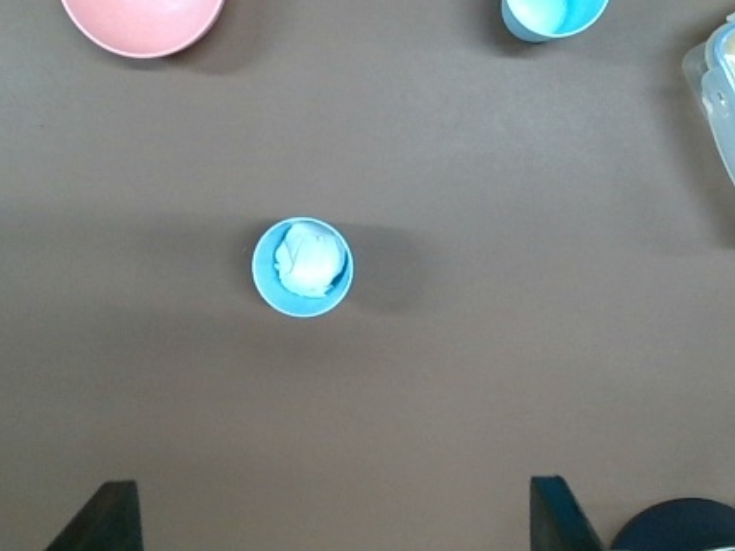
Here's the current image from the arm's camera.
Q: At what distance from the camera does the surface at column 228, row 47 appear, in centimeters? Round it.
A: around 56 centimeters
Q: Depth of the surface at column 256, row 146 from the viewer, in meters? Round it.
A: around 0.57 meters
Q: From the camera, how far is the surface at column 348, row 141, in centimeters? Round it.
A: around 57 centimeters
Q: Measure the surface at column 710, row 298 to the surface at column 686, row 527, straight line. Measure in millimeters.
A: around 196 millimeters
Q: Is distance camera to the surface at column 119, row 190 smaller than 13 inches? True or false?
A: false
